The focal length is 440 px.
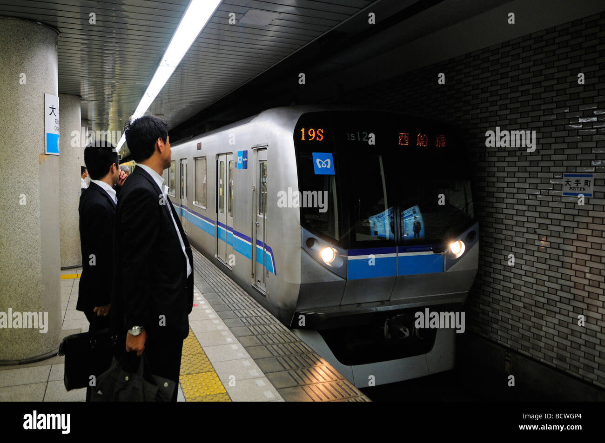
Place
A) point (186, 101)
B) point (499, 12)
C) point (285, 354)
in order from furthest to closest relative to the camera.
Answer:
point (186, 101), point (499, 12), point (285, 354)

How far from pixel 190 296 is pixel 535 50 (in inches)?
167

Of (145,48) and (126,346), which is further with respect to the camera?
(145,48)

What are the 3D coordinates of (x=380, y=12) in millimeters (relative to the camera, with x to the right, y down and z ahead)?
(972, -2607, 5543)

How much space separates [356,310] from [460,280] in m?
1.30

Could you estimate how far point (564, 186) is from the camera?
430 centimetres

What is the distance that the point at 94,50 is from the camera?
5.49 m

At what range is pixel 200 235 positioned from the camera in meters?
8.77

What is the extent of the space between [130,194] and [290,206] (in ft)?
7.12

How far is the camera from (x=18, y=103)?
3.84 meters

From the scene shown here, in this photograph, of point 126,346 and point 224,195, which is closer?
point 126,346

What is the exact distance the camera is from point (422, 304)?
15.3 ft

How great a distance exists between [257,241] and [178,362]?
309 centimetres

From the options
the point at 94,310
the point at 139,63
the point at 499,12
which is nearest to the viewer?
the point at 94,310

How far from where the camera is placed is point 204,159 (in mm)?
8227

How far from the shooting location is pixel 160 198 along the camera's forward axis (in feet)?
7.11

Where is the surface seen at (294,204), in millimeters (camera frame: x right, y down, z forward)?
(-71, -155, 4102)

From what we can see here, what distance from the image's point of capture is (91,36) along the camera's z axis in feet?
16.1

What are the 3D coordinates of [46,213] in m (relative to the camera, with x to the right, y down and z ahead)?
(-2.32, -0.08, 4.03)

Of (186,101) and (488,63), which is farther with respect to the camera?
(186,101)

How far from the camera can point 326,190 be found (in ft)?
13.7

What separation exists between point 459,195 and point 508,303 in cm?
137

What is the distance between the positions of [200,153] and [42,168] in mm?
4387
